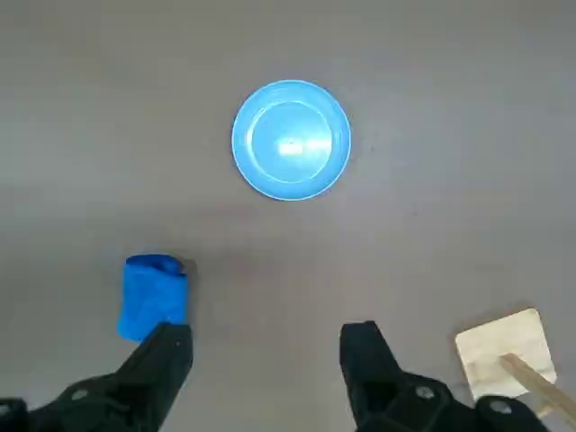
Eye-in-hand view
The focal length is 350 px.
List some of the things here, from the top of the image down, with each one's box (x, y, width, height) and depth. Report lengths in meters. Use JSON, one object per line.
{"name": "blue plate", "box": [231, 80, 120, 121], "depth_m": 0.595}
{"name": "blue cloth", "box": [117, 255, 71, 87], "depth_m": 0.596}

